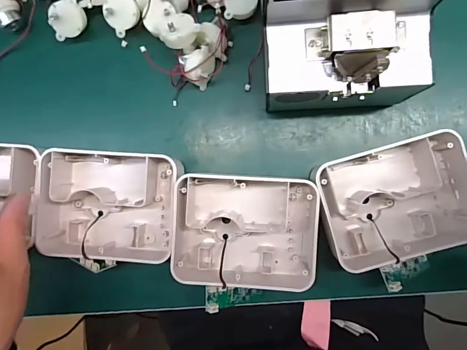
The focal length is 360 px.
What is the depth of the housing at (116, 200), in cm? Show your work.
Endpoints: (35, 206), (174, 206)
True size ≈ 13.2 cm
Apparent size = 174 − 35 = 139 px
Depth = focal length × true size / apparent size = 360 × 13.2 / 139 = 34.2 cm
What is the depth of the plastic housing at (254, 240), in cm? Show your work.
Endpoints: (174, 233), (318, 233)
True size ≈ 13.4 cm
Apparent size = 318 − 174 = 144 px
Depth = focal length × true size / apparent size = 360 × 13.4 / 144 = 33.5 cm
